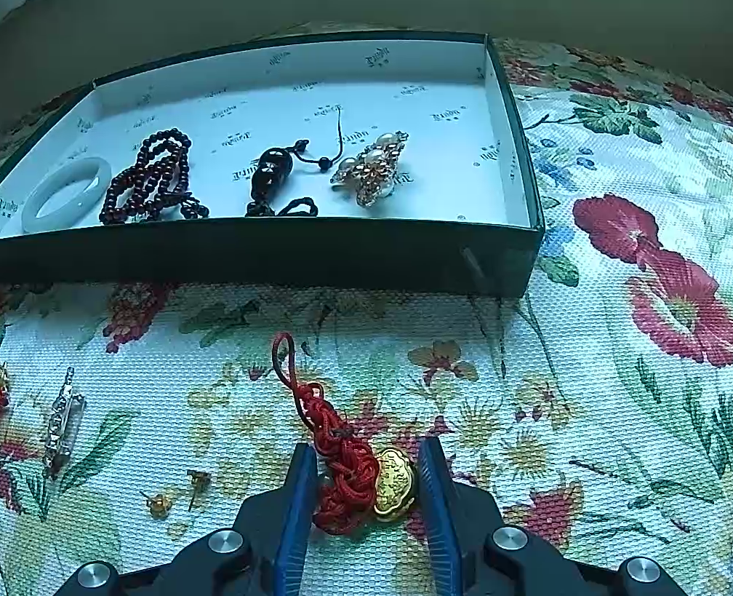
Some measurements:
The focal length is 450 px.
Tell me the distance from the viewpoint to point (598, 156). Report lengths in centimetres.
It's roughly 22.2 cm from the lens.
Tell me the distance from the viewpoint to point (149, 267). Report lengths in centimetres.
It's 17.2 cm away.
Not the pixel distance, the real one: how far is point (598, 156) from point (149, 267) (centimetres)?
It comes to 23.8 cm.
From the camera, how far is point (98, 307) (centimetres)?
17.6 cm from the camera.
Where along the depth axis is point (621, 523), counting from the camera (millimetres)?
Somewhere near 105 mm.
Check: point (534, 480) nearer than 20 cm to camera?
yes
